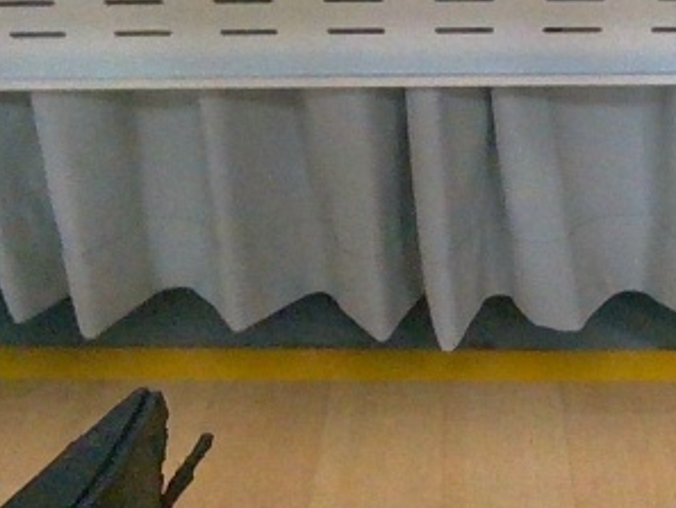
[INFO] the spot at (435, 452) range from camera: 88 centimetres.
[INFO] the spot at (663, 69) observed depth: 75 centimetres.
[INFO] spatial distance the spot at (228, 53) to the spot at (142, 48): 8 centimetres.
[INFO] range to the spot at (563, 436): 88 centimetres.
[INFO] the spot at (142, 48) camera range: 80 centimetres.
[INFO] the spot at (663, 69) to the spot at (435, 452) dist: 41 centimetres.
[INFO] the spot at (563, 436) ↔ the spot at (442, 167) distance: 29 centimetres.
